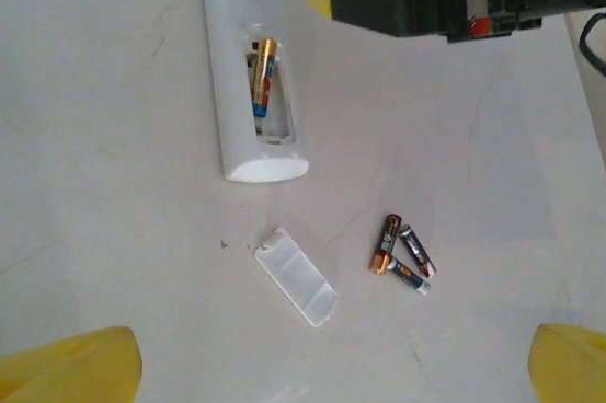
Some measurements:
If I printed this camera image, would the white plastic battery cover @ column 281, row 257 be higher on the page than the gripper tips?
Yes
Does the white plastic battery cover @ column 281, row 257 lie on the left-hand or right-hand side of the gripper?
left
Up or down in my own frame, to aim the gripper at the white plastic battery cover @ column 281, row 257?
Down
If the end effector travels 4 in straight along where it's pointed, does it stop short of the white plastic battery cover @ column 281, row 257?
Yes
